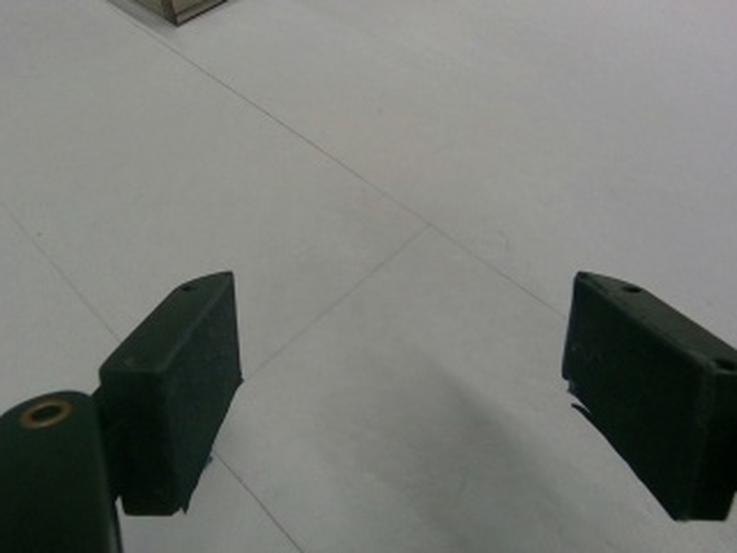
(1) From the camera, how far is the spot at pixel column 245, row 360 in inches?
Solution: 5.2
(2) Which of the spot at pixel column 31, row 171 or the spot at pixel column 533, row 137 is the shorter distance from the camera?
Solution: spot at pixel column 31, row 171
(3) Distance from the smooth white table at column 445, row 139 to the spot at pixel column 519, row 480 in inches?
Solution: 4.8
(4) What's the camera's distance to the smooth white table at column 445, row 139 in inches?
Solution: 7.5
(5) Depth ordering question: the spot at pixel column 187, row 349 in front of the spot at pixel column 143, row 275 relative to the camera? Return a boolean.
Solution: True
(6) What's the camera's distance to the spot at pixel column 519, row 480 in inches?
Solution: 4.7
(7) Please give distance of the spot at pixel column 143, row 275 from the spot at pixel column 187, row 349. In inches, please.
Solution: 3.5
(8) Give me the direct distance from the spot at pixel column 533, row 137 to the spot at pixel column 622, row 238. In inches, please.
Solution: 2.1
